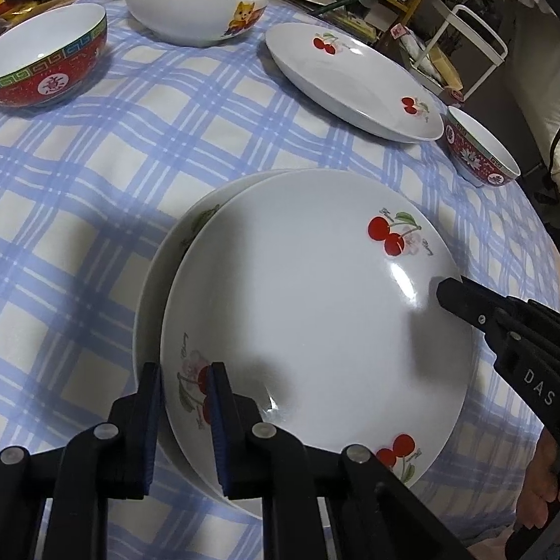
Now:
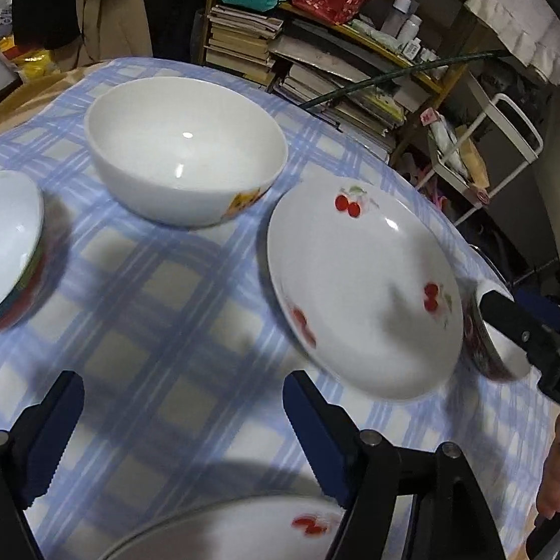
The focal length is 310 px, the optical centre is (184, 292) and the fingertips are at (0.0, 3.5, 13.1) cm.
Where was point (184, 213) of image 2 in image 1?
[197, 22]
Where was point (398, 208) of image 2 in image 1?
[366, 49]
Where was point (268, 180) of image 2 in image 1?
[260, 0]
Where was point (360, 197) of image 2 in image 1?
[334, 41]
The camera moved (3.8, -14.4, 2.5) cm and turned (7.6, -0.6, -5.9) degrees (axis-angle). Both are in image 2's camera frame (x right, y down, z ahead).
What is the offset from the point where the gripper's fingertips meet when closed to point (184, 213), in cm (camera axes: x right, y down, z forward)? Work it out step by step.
Match in image 1: (197, 22)
Lens distortion: too large to triangulate
Estimated depth ≈ 17.5 cm
Right of the camera = (x - centre x) · depth / focal length = (184 - 184) · 17.5 / 310 = 0.0 cm
Down from the camera = (y - centre y) · depth / focal length = (213 - 292) · 17.5 / 310 = -4.5 cm
Offset = (right, down, depth) - fingertips = (0.0, -4.5, 17.5) - (0.0, 3.5, 13.1) = (0.0, -8.0, 4.4) cm
Would closing now pinch that exact spot? no
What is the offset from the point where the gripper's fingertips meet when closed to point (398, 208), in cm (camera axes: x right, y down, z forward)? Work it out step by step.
Match in image 1: (366, 49)
Lens distortion: too large to triangulate
Estimated depth ≈ 22.5 cm
Right of the camera ≈ 19.6 cm
Down from the camera ≈ -7.7 cm
Offset = (right, down, depth) - fingertips = (19.6, -7.7, 22.5) - (0.0, 3.5, 13.1) = (19.6, -11.2, 9.4) cm
Would closing now pinch that exact spot? no
